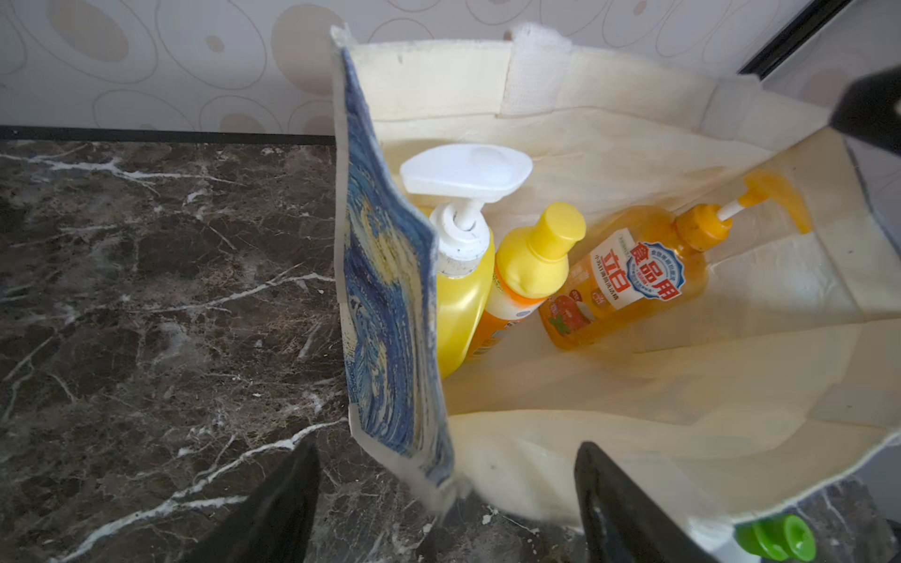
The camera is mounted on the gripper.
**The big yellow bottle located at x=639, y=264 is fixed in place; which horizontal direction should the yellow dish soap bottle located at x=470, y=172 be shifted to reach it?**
right

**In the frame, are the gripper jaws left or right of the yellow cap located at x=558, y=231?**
left

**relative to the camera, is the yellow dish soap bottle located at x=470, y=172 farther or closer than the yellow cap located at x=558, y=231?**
closer

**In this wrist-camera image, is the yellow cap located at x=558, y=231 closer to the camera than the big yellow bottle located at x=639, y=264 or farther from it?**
closer

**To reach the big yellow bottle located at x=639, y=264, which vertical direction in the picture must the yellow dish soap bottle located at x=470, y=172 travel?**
down

